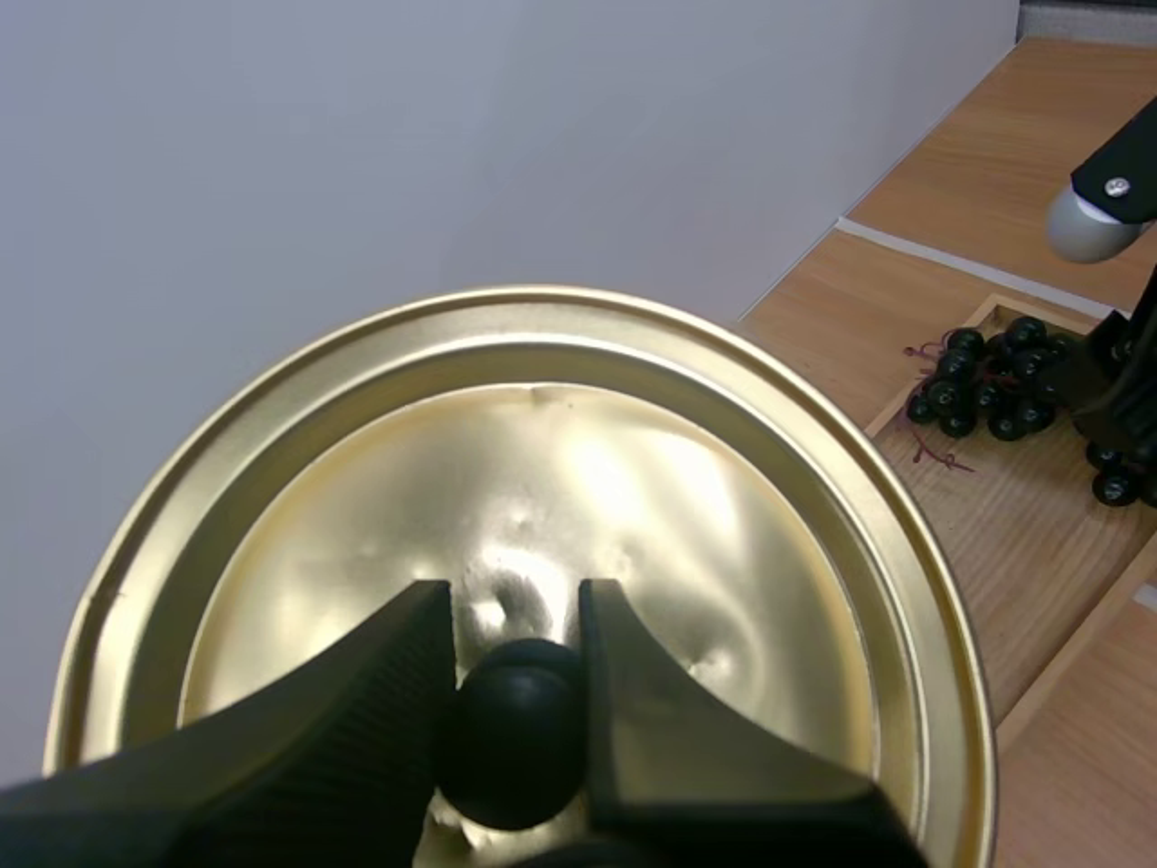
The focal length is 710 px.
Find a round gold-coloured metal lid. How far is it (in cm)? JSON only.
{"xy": [512, 443], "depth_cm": 14.8}
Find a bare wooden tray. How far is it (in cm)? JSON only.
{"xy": [1051, 561], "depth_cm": 37.9}
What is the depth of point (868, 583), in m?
0.14
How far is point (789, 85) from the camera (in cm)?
46.8
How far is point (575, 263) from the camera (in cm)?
42.4
